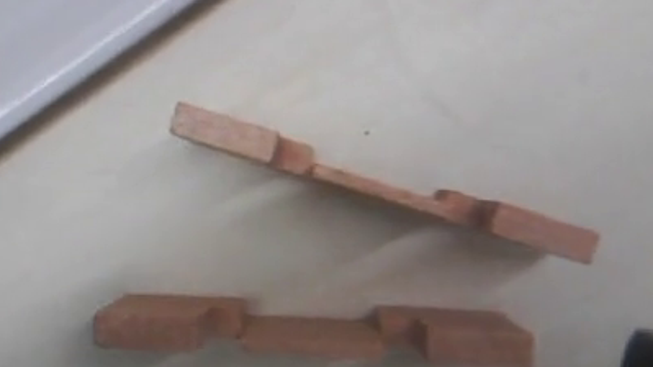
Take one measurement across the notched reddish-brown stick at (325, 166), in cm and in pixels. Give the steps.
True size ≈ 7.3 cm
Opposite edges: (172, 118), (594, 250)
Size in the image = √((594 − 172)² + (250 − 118)²) = 442 px
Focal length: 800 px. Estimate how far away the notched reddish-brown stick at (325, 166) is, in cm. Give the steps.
Depth = focal length × true size / size in the image = 800 × 7.3 / 442 = 13.2 cm
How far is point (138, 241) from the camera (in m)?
0.16
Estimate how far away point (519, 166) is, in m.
0.16
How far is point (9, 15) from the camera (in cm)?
15.7
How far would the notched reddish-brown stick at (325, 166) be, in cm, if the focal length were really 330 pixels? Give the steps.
Depth = focal length × true size / size in the image = 330 × 7.3 / 442 = 5.5 cm
